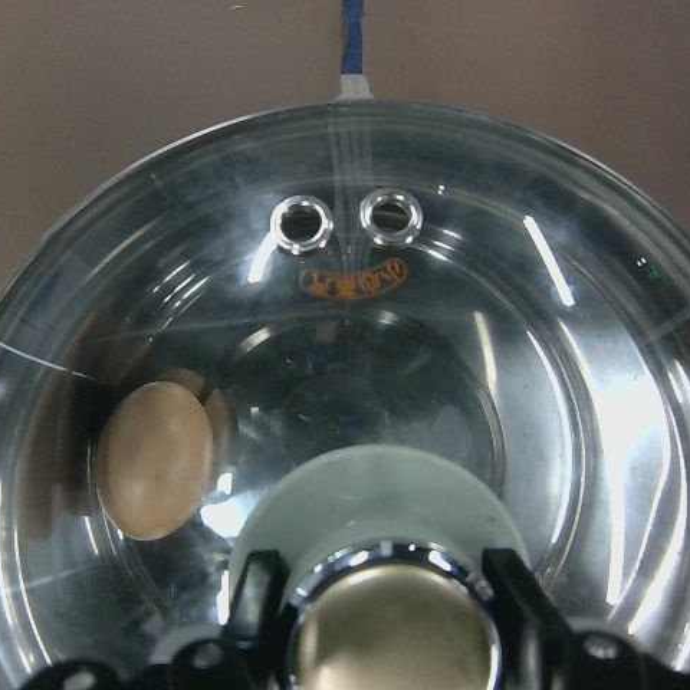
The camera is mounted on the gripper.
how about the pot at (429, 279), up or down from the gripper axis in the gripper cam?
Up.
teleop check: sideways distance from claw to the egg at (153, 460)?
Left 3.0 in.
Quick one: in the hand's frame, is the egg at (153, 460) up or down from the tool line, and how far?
Up 0.4 in.
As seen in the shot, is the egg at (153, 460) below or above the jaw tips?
Above.
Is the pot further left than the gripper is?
No.
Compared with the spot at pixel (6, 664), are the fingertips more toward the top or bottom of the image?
Top.
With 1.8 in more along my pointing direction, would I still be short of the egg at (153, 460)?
Yes.
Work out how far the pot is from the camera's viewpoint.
About 10.1 in.
